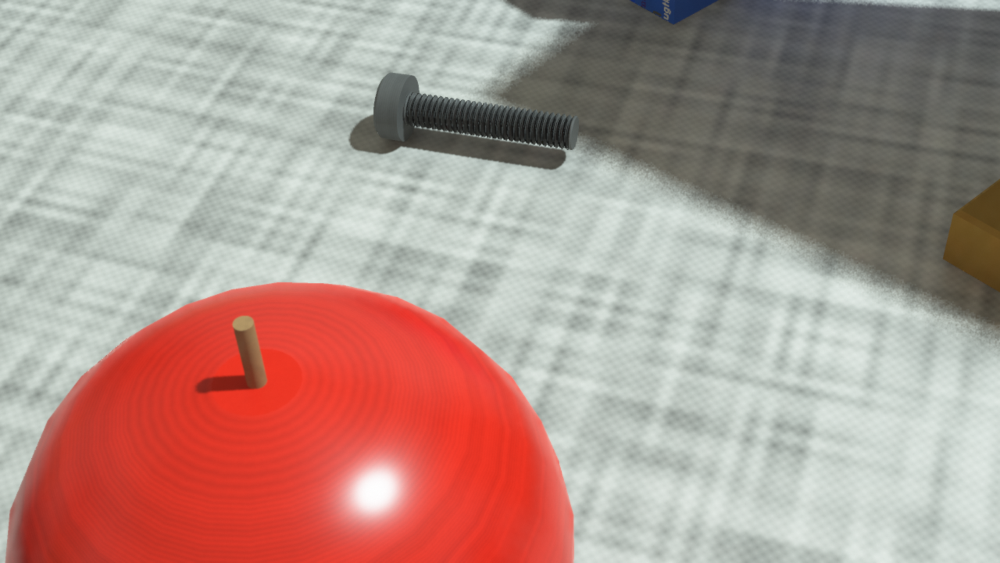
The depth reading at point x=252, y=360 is 0.168 metres.
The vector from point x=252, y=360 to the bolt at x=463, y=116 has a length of 0.155 metres.
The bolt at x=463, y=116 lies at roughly 0.315 metres from the camera.
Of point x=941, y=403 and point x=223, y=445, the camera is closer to point x=223, y=445.
